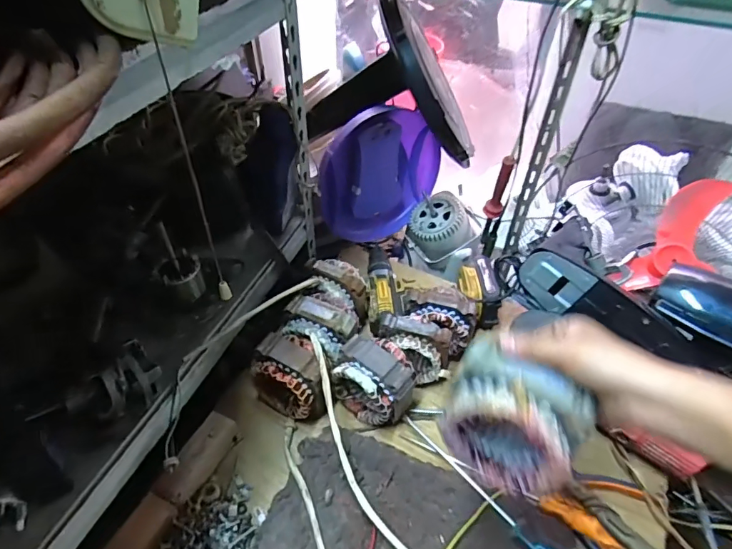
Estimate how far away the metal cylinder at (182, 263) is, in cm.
64.6
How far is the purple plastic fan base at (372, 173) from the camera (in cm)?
90.4
